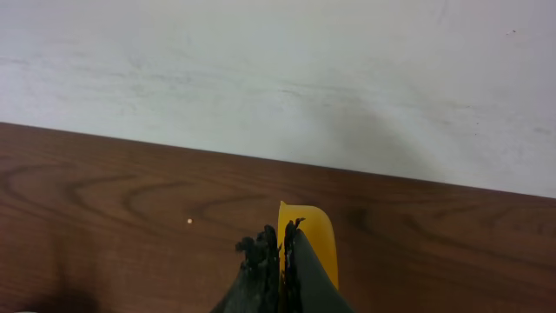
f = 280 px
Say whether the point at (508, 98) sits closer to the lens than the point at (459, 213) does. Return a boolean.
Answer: True
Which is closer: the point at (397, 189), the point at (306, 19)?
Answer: The point at (306, 19)
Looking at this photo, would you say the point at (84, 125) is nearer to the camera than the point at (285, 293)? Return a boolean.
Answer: False
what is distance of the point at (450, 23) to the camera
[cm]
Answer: 25.7 cm
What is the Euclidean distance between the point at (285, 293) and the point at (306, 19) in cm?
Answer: 26.9 cm
